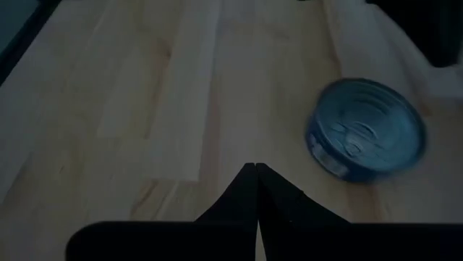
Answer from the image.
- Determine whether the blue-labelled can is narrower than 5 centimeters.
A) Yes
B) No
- B) No
